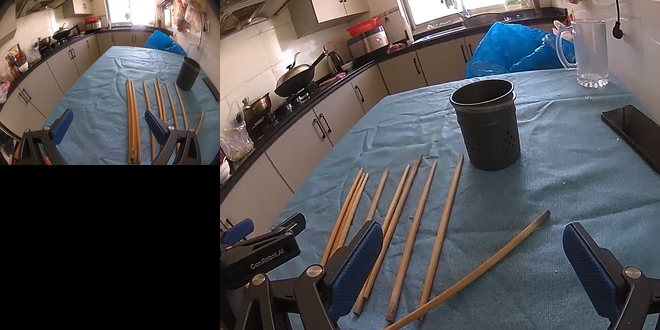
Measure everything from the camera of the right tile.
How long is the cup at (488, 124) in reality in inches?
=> 4.9
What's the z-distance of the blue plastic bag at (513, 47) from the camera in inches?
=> 31.6
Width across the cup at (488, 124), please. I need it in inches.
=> 2.8
